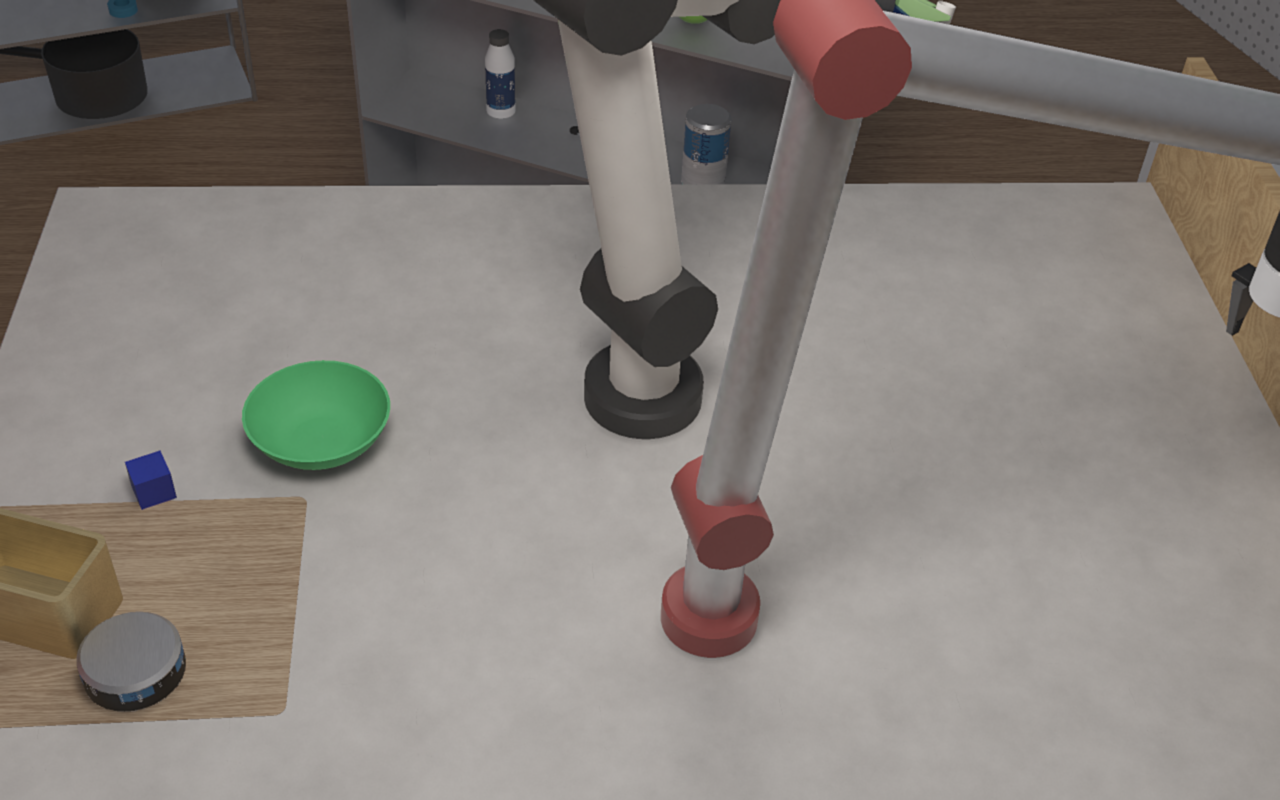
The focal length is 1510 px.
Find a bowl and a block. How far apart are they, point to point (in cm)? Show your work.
Bowl: at (316, 414), depth ~ 152.2 cm
Block: at (151, 479), depth ~ 140.7 cm
Offset across the image ~ 14.3 cm
Depth offset = 152.2 - 140.7 = 11.5 cm
Straight-line distance = sqrt(offset across the image**2 + depth offset**2) = sqrt(14.3**2 + 11.5**2) = 18.4 cm
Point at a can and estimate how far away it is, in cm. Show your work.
Pixel: (131, 661)
Edges: (116, 616), (147, 707)
Span in pixels = sqrt((147 - 116)**2 + (707 - 616)**2) = 96 px
Physical span ~ 8.6 cm
Depth = focal length * physical span / span in pixels = 1510 * 8.6 / 96 = 135.3 cm
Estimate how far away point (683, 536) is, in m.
1.429
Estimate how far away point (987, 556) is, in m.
1.427
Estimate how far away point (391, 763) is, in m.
1.237
